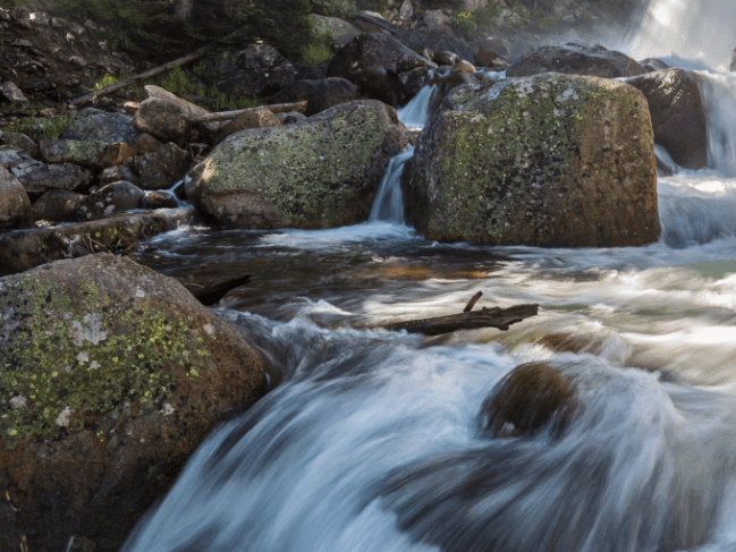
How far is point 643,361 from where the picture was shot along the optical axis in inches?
176

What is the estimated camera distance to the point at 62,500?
393cm

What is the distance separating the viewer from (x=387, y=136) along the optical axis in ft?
33.4

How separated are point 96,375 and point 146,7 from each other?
1895 cm

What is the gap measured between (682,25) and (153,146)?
22181mm

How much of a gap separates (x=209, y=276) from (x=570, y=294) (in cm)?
360

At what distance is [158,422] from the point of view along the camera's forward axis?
13.6 ft

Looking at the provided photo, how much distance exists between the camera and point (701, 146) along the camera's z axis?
1170cm

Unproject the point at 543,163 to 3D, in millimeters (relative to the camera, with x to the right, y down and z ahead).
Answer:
(1861, -1185, 7800)

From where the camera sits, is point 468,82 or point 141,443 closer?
point 141,443

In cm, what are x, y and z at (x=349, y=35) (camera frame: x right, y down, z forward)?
(-47, -711, 2239)

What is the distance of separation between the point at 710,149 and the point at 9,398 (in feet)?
35.9

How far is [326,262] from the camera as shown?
8.04m

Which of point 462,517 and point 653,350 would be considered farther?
point 653,350

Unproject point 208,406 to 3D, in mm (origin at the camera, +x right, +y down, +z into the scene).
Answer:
(-829, 687, 4378)

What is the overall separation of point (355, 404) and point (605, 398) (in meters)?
1.41

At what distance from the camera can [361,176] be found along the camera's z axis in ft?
32.8

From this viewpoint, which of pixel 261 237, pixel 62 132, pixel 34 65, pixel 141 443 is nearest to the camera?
pixel 141 443

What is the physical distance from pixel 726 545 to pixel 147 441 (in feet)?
9.05

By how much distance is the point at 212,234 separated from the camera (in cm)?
997

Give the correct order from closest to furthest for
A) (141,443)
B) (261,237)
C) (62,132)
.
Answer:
(141,443), (261,237), (62,132)

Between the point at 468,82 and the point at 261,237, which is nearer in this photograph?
the point at 261,237

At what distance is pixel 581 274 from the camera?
687cm
